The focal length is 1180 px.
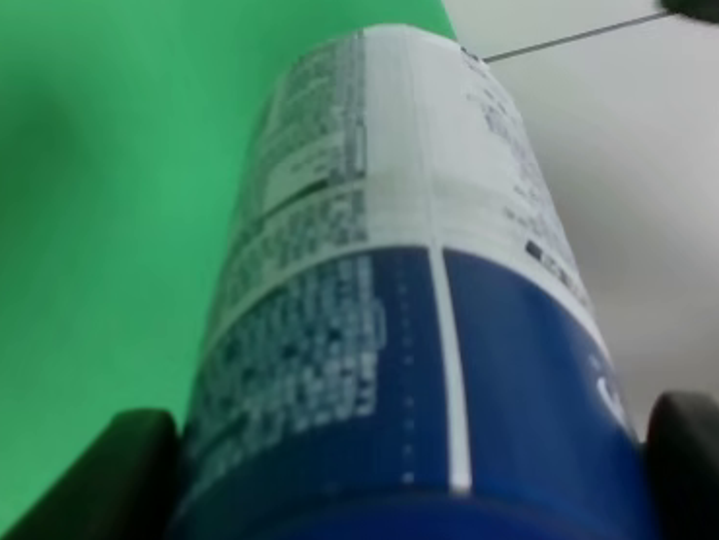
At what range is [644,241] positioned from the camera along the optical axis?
0.608 metres

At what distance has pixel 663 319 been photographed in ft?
2.103

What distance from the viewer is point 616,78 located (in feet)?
1.801

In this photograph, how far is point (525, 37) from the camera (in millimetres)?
551

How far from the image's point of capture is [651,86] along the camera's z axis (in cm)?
54.7

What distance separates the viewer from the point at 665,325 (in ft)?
2.114

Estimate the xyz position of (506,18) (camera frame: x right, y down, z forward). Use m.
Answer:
(0.069, -0.118, 0.547)

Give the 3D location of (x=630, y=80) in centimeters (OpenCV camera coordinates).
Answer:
(12.6, -8.8, 54.8)

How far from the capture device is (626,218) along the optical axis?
1.970ft

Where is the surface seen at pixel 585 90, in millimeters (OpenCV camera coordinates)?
(107, -85, 558)

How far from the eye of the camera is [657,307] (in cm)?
63.7

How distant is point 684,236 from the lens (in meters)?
0.598
